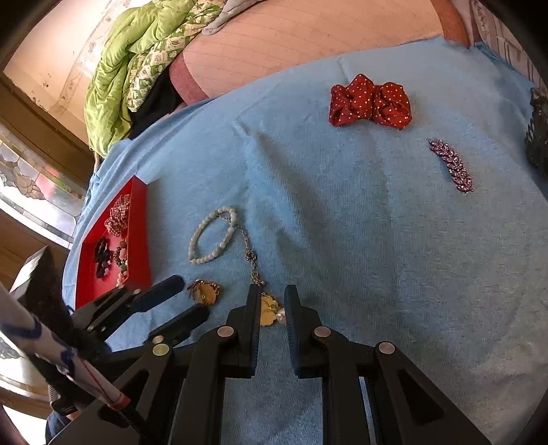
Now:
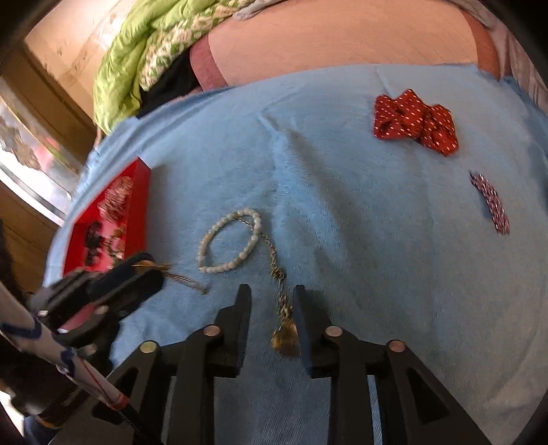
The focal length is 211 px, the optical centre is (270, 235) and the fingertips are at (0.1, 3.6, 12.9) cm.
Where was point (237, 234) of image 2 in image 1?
[218, 229]
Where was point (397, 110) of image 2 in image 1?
[348, 96]
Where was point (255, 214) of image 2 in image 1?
[231, 210]
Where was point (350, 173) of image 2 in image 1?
[310, 162]
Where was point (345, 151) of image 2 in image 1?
[306, 143]
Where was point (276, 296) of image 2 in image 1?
[250, 274]
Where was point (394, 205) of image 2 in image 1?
[351, 185]
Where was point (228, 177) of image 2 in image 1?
[209, 183]
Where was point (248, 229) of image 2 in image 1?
[226, 223]
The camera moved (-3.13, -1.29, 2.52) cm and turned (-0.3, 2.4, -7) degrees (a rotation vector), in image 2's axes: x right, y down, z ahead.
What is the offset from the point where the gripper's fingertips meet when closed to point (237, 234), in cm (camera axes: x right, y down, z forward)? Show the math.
Match in image 1: (218, 229)
Lens distortion: small
With the camera's turn undone = (218, 229) rotated by (0.3, -2.4, 7) degrees = (210, 221)
Disparity in x = 210 − 237 = -27 px
Pixels from centre = 210 − 270 = -60 px
Depth = (focal length × move right − pixels from centre × move ahead) / disparity = (211 × (-3.13) − (-60) × 2.52) / (-27) = (-660.43 − (-151.2)) / (-27) = -509.23 / (-27) = 18.9 cm
Right of the camera = (x − centre x) × depth / focal length = (237 − 270) × 18.9 / 211 = -3.0 cm
Down from the camera = (y − centre y) × depth / focal length = (234 − 235) × 18.9 / 211 = -0.1 cm
Offset = (right, down, depth) − fingertips = (-3.0, -0.1, 18.9) − (0.1, 3.6, 12.9) = (-3.1, -3.7, 6.0) cm
Between the fingers? no
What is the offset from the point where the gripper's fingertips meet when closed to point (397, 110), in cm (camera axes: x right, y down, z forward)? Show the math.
Match in image 1: (348, 96)
Lens distortion: too large to triangulate
Estimated depth ≈ 14.7 cm
Right of the camera ≈ 12.2 cm
Down from the camera ≈ -12.0 cm
Offset = (right, down, depth) − fingertips = (12.2, -12.0, 14.7) − (0.1, 3.6, 12.9) = (12.1, -15.6, 1.8) cm
Between the fingers? no
